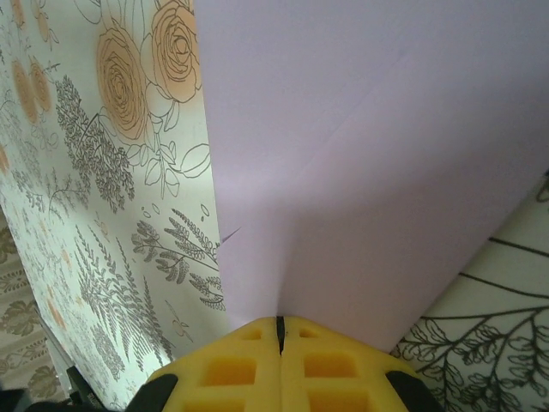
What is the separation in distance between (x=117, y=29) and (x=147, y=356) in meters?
0.175

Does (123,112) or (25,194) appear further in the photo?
(25,194)

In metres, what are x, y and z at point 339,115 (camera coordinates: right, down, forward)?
(0.012, -0.017, 0.064)

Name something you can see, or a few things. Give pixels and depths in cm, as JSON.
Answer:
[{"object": "paper plane", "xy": [360, 171], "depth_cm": 6.4}]

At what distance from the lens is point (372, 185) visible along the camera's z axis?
0.064 meters

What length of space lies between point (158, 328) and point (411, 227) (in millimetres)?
151

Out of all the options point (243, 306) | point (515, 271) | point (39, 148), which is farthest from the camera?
point (39, 148)

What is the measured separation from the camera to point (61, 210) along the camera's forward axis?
241 mm

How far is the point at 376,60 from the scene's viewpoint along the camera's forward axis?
56mm

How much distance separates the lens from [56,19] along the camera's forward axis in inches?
5.73

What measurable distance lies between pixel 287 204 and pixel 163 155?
5.6 centimetres

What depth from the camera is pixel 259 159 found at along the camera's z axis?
0.083 m

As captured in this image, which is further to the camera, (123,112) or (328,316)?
(123,112)

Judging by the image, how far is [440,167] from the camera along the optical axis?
54 millimetres

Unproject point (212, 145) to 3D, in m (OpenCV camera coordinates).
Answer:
(-0.018, -0.017, 0.094)

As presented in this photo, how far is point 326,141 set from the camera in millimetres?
68

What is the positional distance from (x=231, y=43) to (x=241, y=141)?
0.075ft

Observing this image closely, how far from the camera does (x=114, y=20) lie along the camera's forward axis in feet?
0.366
